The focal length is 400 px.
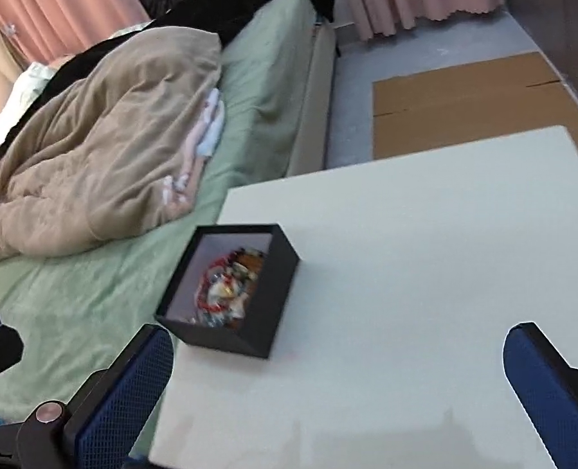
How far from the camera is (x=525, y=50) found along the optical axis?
122.5cm

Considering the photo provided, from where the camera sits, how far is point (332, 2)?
1.361 m

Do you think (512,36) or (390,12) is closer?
(512,36)

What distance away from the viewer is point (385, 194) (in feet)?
1.427

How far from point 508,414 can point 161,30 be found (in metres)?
0.978

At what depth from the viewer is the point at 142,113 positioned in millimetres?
722

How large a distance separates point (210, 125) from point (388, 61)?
1130 millimetres

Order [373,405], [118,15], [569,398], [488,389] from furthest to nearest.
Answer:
[118,15] > [373,405] > [488,389] > [569,398]

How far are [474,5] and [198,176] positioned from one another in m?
1.561

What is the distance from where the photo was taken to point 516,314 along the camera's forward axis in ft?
0.929

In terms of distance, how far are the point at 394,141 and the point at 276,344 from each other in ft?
3.206

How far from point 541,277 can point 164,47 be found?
84.5cm

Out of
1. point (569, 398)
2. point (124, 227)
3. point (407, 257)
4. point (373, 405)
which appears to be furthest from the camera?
point (124, 227)

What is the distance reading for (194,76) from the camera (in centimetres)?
79.6

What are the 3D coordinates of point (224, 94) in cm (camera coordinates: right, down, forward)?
(-14.5, -30.1, 81.8)

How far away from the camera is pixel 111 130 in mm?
725

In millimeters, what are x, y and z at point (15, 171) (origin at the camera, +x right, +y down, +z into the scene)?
(-765, -160, 896)

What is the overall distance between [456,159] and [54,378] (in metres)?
0.612

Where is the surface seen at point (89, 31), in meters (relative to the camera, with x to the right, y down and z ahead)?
(-1.168, -1.116, 1.832)

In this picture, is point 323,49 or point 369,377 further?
point 323,49

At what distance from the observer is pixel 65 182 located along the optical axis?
713 millimetres

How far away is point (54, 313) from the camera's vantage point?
0.557m

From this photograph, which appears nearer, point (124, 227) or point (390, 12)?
point (124, 227)
